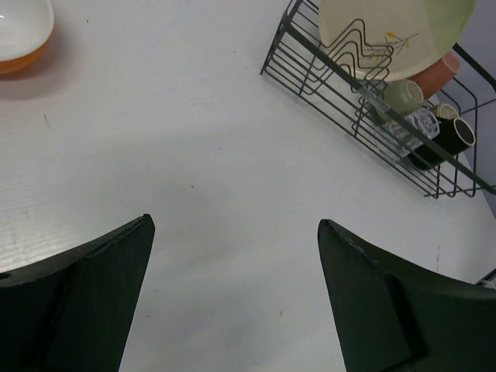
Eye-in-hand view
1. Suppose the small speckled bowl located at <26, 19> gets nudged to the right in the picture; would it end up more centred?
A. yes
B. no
A.
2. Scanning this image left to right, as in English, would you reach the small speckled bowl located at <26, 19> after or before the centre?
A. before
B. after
A.
